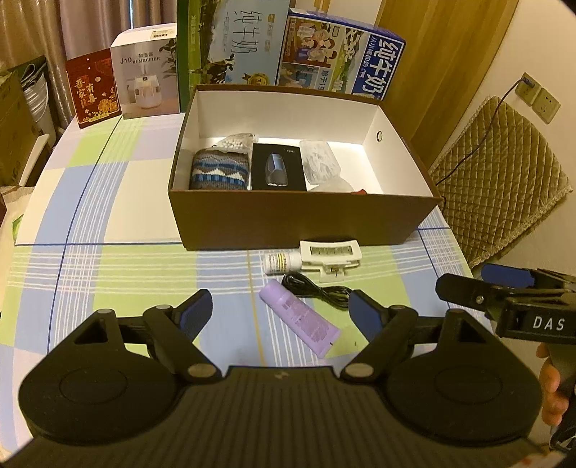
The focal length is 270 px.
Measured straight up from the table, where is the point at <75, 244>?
Its height is 0.0 centimetres.
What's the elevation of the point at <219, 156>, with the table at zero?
Its height is 2.7 centimetres.
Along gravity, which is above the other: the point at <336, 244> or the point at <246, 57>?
The point at <246, 57> is higher.
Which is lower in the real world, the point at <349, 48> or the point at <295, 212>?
The point at <295, 212> is lower.
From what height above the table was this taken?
It's 32.5 centimetres up.
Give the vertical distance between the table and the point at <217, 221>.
It's 6.7 centimetres up.
